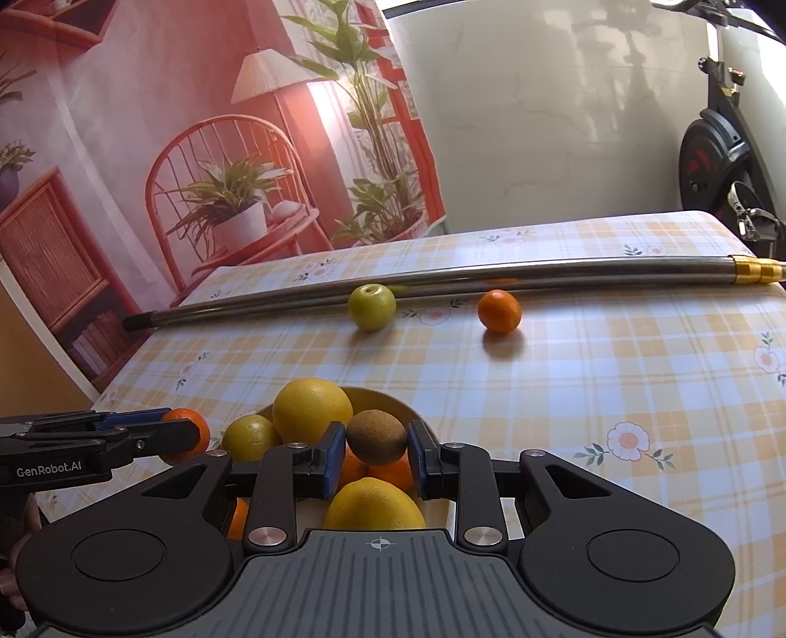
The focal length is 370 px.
**From the camera's angle, does the brown kiwi head right if it's pushed at the tangerine at (499, 310)?**
yes

**If the picture were rotated 90 degrees to the left, would the brown kiwi sit below or above the tangerine at (499, 310)?**
below

**Assuming the apple and the brown kiwi were identical in real size, which would cover more pixels, the brown kiwi or the apple?**
the brown kiwi

